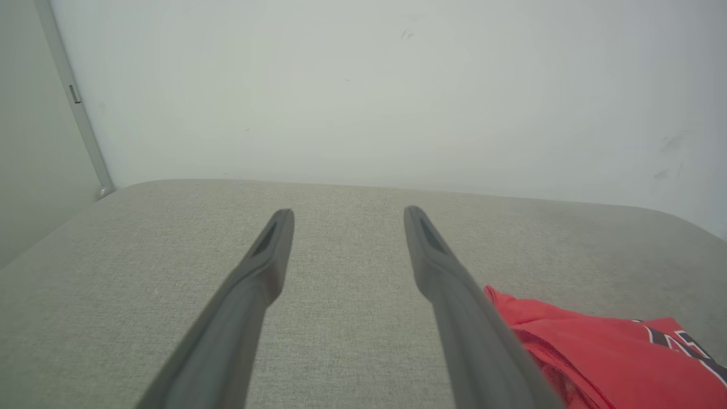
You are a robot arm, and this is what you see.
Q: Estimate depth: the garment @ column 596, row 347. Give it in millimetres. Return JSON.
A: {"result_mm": 218}
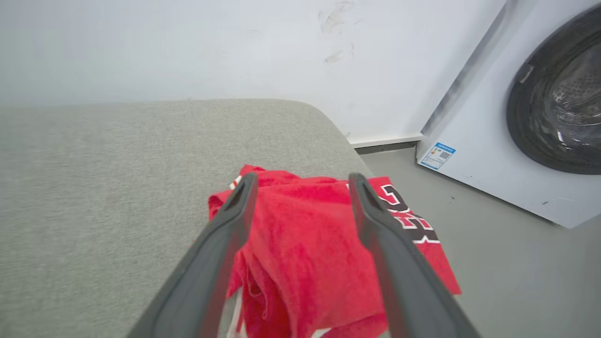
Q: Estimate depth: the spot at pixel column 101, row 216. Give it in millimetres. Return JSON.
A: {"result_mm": 199}
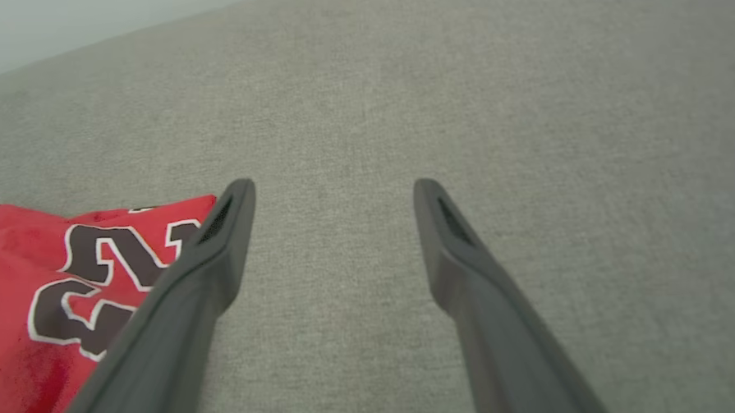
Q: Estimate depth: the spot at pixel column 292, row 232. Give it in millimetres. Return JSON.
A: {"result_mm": 226}
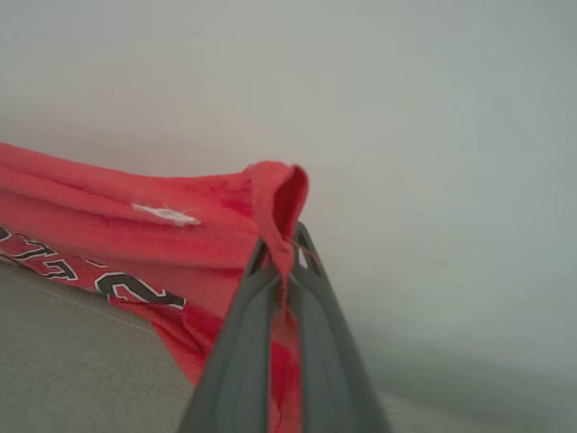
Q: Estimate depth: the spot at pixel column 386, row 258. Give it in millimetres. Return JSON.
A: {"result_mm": 288}
